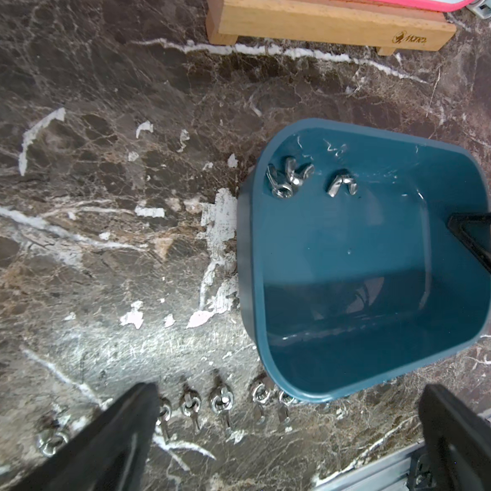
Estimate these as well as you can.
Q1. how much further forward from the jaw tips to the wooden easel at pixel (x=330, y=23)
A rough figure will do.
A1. ~0.15 meters

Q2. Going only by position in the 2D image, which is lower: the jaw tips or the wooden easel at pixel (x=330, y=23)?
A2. The jaw tips

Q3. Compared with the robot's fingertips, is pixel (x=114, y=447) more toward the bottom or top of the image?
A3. Bottom

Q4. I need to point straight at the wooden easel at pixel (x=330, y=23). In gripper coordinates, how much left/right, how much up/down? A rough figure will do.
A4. Right 0.03 meters; up 0.12 meters

